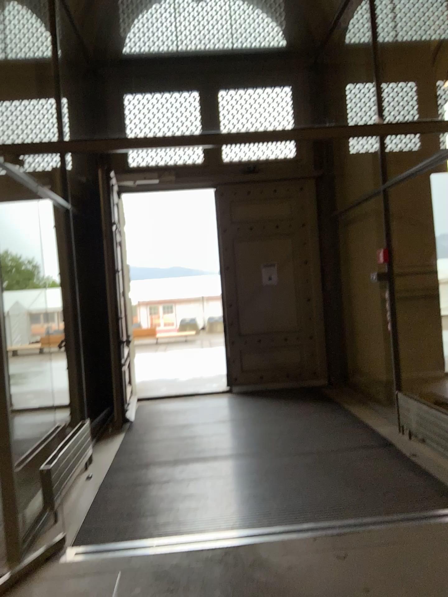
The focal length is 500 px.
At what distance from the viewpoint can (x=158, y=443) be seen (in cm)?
485

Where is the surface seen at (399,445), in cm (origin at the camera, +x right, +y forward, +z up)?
(147, 424, -126)

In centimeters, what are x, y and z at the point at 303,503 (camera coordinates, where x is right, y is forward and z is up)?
(51, 328, -136)

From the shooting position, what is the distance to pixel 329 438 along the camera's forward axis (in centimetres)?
462

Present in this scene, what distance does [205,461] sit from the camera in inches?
166

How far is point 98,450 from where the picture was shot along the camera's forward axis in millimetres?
4863

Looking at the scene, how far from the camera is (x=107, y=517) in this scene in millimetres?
3311

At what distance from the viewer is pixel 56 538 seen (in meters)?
3.07

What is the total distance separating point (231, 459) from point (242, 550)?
1505 millimetres

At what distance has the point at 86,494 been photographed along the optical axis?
375cm

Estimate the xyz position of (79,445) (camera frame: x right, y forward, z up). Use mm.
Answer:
(-1184, 4074, -1210)

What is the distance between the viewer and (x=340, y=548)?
2.69m

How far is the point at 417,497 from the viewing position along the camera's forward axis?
3.27m

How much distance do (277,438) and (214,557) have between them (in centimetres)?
211
